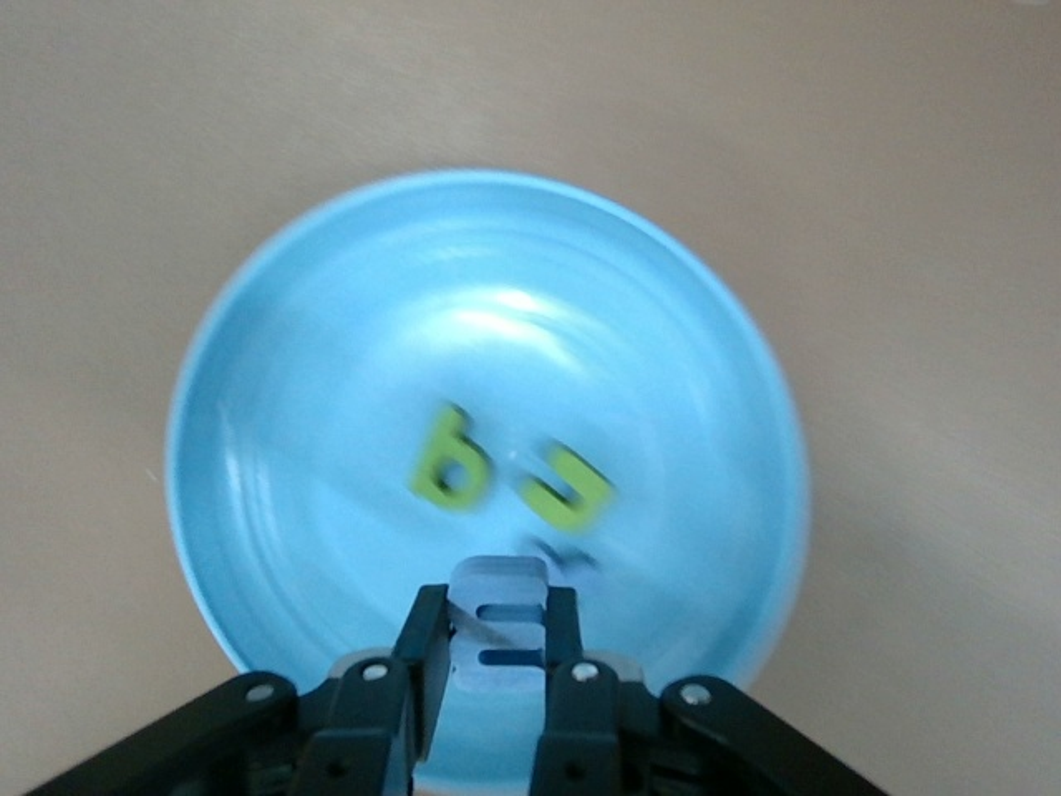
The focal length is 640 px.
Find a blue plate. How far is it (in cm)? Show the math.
Pixel: (466, 364)
Endpoints: (169, 431), (797, 428)
Apparent size = √((797 - 169)² + (431 - 428)²) = 628 px
Physical size ≈ 19.4 cm
Depth = focal length × physical size / apparent size = 640 × 19.4 / 628 = 19.8 cm
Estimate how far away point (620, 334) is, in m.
0.20
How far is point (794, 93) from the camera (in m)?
0.20
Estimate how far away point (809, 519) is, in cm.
21.8
